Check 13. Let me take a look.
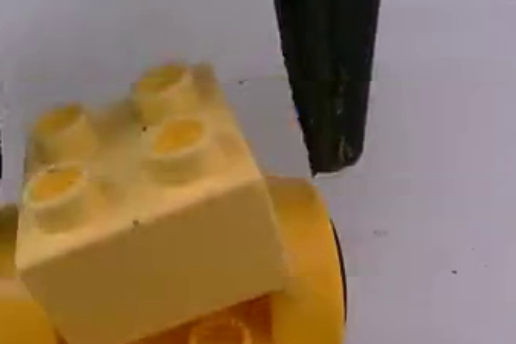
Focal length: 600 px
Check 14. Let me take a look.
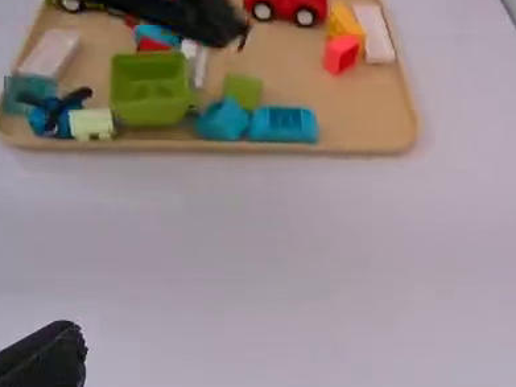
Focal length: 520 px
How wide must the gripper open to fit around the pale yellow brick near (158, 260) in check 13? 3.2 centimetres.
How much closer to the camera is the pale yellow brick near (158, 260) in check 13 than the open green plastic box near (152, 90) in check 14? 39.1 centimetres.
